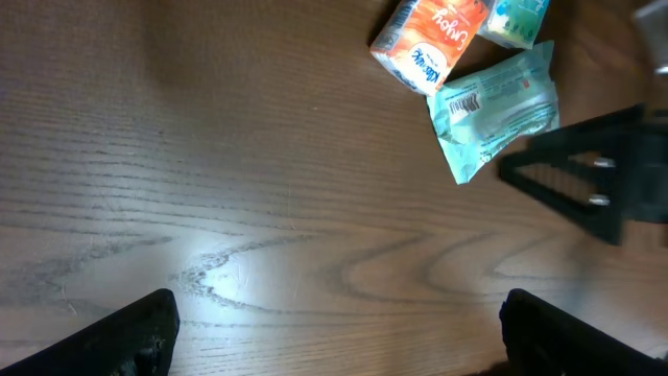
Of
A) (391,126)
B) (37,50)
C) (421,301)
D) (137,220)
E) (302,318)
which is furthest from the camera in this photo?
(421,301)

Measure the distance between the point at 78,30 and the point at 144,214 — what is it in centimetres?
10.8

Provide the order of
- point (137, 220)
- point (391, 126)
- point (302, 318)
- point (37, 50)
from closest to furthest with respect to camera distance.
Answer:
point (37, 50) → point (137, 220) → point (391, 126) → point (302, 318)

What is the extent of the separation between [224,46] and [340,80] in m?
0.079

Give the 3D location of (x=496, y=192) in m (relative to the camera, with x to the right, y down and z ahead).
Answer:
(0.160, 0.004, 0.339)

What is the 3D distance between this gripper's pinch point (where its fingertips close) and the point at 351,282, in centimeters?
21.4

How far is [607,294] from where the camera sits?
1.662ft

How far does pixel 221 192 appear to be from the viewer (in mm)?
232

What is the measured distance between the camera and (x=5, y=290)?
201mm

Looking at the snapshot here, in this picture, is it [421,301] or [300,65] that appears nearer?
[300,65]

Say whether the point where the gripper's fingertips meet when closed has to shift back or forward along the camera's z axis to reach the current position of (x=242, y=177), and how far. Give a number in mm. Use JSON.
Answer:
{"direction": "forward", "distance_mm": 139}

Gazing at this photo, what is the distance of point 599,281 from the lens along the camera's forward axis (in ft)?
1.589

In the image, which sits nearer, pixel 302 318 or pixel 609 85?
pixel 302 318

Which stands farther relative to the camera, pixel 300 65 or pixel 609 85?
pixel 609 85

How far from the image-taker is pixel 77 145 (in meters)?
0.191

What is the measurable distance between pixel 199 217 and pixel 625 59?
44.1 centimetres

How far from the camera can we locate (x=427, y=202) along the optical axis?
30.6 centimetres

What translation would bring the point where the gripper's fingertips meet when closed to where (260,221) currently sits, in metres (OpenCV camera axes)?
(-0.055, -0.009, 0.155)

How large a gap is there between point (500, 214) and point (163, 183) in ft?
1.030

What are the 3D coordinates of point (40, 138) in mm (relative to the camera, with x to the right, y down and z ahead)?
(-162, -28, 183)

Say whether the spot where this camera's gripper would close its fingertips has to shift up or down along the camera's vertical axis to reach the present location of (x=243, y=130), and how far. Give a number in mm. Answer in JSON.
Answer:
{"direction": "up", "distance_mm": 73}

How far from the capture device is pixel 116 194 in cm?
20.7

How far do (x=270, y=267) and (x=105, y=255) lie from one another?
0.363 feet

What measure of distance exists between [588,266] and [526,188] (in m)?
0.343

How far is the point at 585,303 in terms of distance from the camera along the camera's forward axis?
489 mm

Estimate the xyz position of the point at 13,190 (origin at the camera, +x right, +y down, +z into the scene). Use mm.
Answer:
(-180, 1, 186)

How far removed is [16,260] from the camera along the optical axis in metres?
0.198
